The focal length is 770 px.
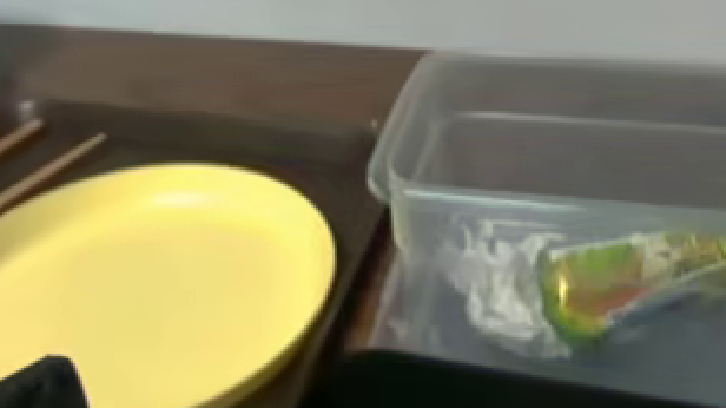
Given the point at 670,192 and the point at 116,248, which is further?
the point at 116,248

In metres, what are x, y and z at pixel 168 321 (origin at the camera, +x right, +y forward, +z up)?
(-0.086, 0.363, -0.052)

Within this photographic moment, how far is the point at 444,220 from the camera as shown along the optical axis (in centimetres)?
28.9

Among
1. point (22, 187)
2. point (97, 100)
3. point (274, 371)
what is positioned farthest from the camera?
point (97, 100)

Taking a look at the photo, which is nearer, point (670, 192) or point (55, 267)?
point (670, 192)

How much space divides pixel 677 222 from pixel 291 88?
32.7 cm

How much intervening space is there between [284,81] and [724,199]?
337mm

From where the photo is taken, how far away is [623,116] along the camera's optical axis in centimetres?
35.4

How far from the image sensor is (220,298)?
373 mm

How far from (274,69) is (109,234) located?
22.5 centimetres

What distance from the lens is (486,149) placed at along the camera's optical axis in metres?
0.37

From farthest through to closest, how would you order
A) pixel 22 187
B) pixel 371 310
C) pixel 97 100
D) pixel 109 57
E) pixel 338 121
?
pixel 109 57 > pixel 97 100 > pixel 338 121 > pixel 22 187 > pixel 371 310

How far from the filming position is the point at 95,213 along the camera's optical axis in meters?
0.43

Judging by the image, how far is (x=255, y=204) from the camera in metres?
0.42

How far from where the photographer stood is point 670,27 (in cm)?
54.5

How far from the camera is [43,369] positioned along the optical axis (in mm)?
98

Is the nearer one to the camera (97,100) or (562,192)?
(562,192)

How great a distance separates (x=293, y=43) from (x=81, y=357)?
36.1 cm

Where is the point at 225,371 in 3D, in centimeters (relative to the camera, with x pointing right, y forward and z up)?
(-5.6, 33.3, -6.9)

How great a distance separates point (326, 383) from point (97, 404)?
96mm

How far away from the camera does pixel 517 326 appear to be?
298mm

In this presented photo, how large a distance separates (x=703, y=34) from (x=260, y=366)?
1.364 ft

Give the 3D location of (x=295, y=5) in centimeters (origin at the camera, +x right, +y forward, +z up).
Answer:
(-5.3, 62.3, 16.2)
